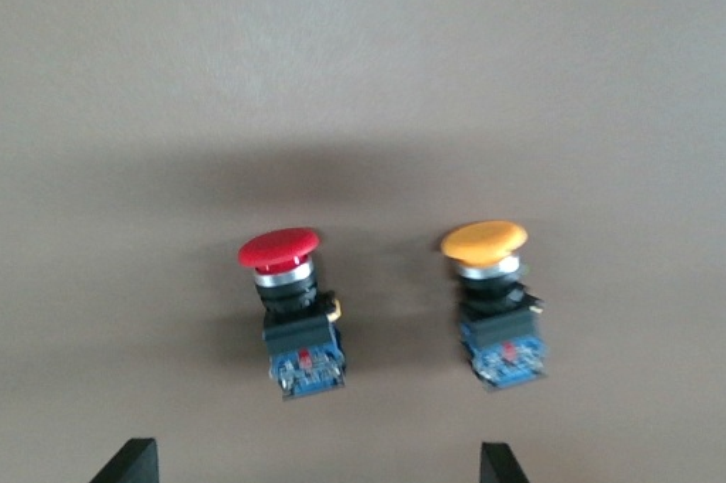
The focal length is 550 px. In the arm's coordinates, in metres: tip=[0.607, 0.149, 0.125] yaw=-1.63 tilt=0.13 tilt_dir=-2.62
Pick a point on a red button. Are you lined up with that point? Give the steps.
Red button: at (289, 312)
Spot straight below the gripper: (321, 334)
Offset right in the picture: about -0.015 m
Offset up in the picture: about 0.010 m
Picture right, in the arm's axes = (cos(yaw), sin(yaw)) = (cos(-1.63), sin(-1.63)) = (-0.059, -0.998)
Picture up, in the arm's axes = (-sin(yaw), cos(yaw)) = (0.998, -0.059)
Move = offset right * picture right + offset up * picture up = -0.015 * (-0.059, -0.998) + 0.010 * (0.998, -0.059) = (0.011, 0.014) m
Target = tip + move = (0.607, 0.149) + (0.011, 0.014) = (0.618, 0.163) m
Distance to move = sqrt(0.011^2 + 0.014^2) = 0.018 m
Lined up (within 0.02 m)? 0.018 < 0.02, so yes
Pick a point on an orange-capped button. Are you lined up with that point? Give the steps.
Orange-capped button: at (496, 305)
Spot straight below the gripper: (321, 334)
Offset right in the picture: about 0.086 m
Offset up in the picture: about 0.011 m
Picture right, in the arm's axes = (cos(yaw), sin(yaw)) = (cos(-1.63), sin(-1.63)) = (-0.059, -0.998)
Picture up, in the arm's axes = (-sin(yaw), cos(yaw)) = (0.998, -0.059)
Move = offset right * picture right + offset up * picture up = 0.086 * (-0.059, -0.998) + 0.011 * (0.998, -0.059) = (0.006, -0.086) m
Target = tip + move = (0.607, 0.149) + (0.006, -0.086) = (0.613, 0.063) m
Distance to move = sqrt(0.006^2 + (-0.086)^2) = 0.086 m
Lined up (within 0.02 m)? 0.086 >= 0.02, so no
